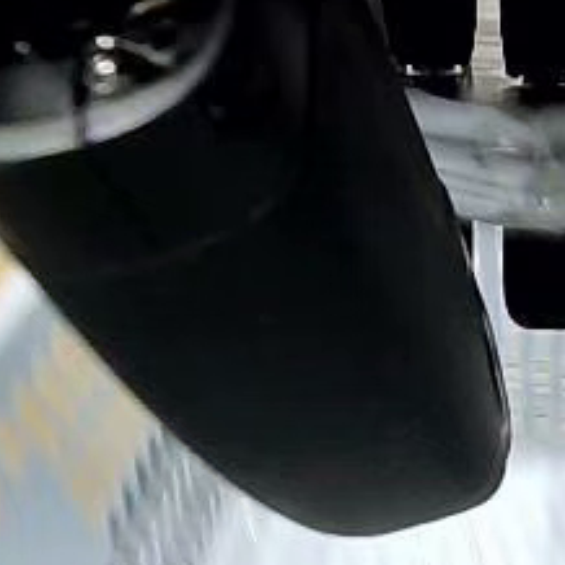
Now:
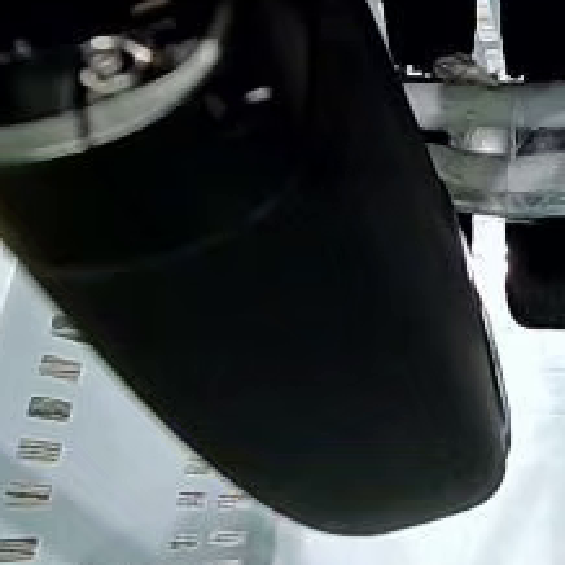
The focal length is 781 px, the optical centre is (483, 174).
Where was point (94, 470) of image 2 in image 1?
hidden
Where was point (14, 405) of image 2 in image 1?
hidden
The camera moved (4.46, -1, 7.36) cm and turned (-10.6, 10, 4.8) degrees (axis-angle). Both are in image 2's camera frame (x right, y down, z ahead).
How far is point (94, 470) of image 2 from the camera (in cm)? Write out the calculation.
Match in image 1: hidden, so can't triangulate
Depth by eye ≈ 27.3 cm
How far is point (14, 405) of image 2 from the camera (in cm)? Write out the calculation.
Match in image 1: hidden, so can't triangulate
Depth by eye ≈ 24.6 cm
